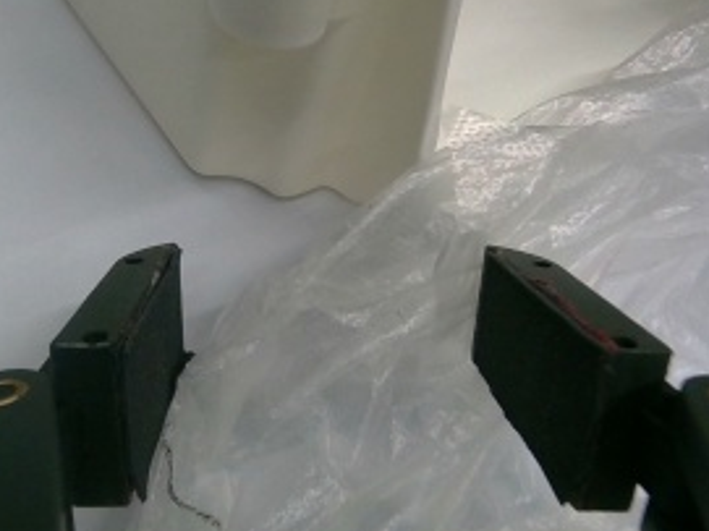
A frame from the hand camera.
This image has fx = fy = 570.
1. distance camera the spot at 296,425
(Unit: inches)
About 3.6 in.
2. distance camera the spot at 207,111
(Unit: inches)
About 4.7 in.
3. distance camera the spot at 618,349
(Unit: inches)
About 2.8 in.
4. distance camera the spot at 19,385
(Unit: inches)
About 2.3 in.
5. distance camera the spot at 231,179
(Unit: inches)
About 5.6 in.
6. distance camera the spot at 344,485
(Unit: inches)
About 3.5 in.
